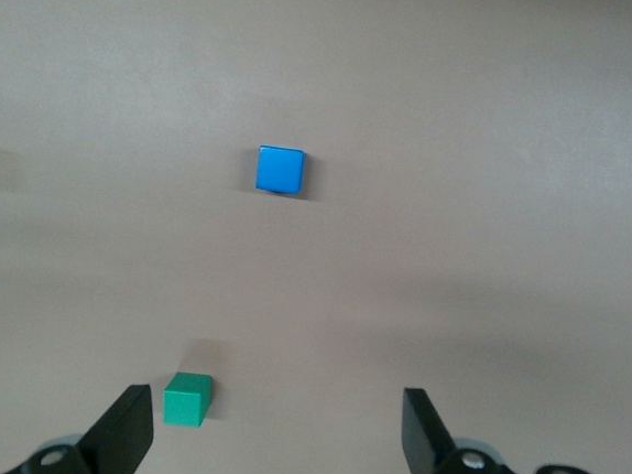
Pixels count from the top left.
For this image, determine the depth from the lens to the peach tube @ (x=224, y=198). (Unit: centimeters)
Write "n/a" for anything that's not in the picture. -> n/a
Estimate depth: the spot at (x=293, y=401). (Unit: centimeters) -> 58.7
